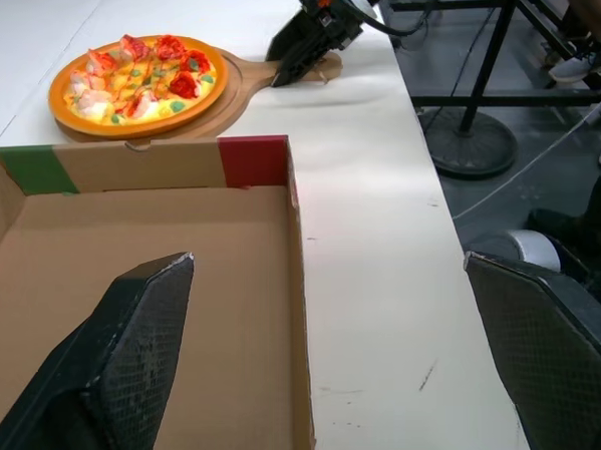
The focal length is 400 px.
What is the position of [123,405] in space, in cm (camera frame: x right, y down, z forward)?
(-2.8, 2.8, 6.1)

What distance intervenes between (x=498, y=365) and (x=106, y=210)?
0.296m

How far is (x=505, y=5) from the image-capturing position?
989 millimetres

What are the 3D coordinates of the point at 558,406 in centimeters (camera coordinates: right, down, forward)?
(4.4, 3.1, 6.8)

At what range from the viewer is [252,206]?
30.3 centimetres

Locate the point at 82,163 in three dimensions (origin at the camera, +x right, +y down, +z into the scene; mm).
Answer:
(-164, -46, 295)

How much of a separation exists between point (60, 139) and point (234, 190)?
0.188 metres

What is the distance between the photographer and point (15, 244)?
288mm

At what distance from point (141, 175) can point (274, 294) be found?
0.472 ft

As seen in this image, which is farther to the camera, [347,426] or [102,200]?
[102,200]

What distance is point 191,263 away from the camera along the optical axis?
9.8 cm

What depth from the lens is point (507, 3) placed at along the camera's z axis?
38.73 inches

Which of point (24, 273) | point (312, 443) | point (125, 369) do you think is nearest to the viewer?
point (125, 369)

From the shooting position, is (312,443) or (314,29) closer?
(312,443)

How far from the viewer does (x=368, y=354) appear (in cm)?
23.2

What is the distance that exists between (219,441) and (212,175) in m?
0.184

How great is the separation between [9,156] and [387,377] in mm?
305

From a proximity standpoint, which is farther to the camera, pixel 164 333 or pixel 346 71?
pixel 346 71

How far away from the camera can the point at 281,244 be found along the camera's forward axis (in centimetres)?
27.9

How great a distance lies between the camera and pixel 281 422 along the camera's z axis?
0.206m

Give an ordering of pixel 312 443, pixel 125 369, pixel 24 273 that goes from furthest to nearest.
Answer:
pixel 24 273 → pixel 312 443 → pixel 125 369

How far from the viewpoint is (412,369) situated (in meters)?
0.226
